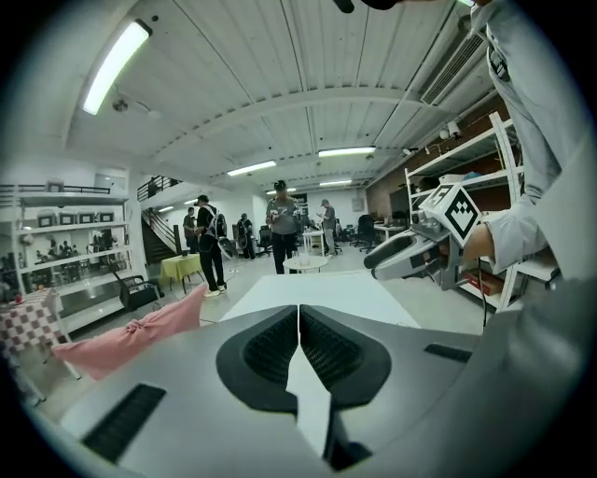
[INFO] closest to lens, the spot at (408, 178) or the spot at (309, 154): spot at (408, 178)
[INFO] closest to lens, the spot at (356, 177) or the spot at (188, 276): spot at (188, 276)
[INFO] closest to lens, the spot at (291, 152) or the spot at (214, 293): spot at (214, 293)
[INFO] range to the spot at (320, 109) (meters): 2.00
